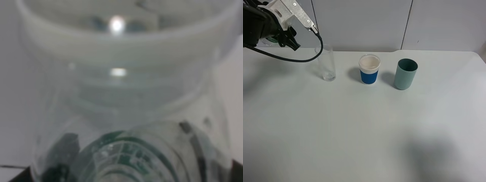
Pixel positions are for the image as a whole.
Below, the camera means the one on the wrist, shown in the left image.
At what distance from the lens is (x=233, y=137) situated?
266 millimetres

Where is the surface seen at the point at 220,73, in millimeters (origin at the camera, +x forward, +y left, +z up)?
(304, -129, 21)

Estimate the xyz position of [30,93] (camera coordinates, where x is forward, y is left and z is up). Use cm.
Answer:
(29.3, 11.5, -0.5)

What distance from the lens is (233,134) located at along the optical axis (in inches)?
10.54

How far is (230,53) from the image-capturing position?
0.30 metres

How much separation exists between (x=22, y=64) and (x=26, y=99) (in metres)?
0.04

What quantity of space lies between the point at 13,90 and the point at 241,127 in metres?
0.28

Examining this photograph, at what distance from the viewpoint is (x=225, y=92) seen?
0.29 metres

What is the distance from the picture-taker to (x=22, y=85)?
0.955ft

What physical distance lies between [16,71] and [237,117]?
0.27m

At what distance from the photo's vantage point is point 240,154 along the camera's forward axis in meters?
0.25

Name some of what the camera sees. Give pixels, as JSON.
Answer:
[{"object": "drink", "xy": [121, 125]}]

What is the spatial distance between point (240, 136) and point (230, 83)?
0.219 feet

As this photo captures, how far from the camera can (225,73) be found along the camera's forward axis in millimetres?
300

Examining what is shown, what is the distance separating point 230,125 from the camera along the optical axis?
27.3 centimetres
